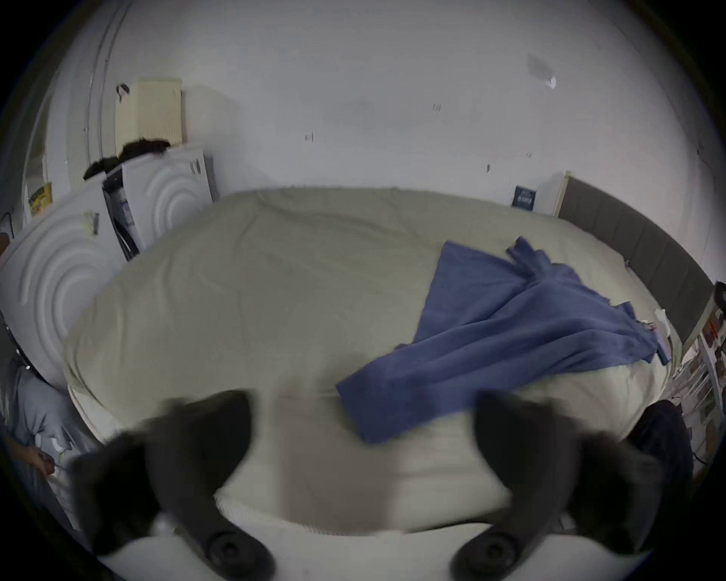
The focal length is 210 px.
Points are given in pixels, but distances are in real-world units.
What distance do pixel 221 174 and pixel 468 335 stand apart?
4.782 ft

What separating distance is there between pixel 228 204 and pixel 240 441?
943 millimetres

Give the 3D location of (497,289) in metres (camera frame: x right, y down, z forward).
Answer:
(0.220, -0.003, 0.309)

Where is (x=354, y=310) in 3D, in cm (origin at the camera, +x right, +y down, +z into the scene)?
(-1.1, 2.6, 29.1)

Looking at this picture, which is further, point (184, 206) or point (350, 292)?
point (184, 206)

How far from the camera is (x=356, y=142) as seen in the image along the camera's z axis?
0.93 m

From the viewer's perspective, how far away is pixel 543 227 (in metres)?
0.69

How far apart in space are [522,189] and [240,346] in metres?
1.53

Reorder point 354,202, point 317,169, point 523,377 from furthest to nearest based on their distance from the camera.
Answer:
point 317,169 > point 354,202 > point 523,377

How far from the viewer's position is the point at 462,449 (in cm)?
15.3

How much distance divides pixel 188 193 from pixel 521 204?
6.215 ft

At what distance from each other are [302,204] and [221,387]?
0.63m

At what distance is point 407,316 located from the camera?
11.24 inches

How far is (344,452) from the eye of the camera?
0.15 m

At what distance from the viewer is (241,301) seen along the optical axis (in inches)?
11.69

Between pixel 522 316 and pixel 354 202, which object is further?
pixel 354 202

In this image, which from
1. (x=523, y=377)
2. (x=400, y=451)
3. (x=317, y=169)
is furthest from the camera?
(x=317, y=169)

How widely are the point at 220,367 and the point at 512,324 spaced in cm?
37.4

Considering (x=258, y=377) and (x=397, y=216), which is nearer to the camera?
(x=258, y=377)

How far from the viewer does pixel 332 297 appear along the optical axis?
30.9 cm

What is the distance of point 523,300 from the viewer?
0.27 m

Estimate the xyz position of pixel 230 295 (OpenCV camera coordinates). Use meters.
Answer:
(-0.214, 0.007, 0.306)

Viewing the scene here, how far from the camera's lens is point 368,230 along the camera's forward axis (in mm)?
498
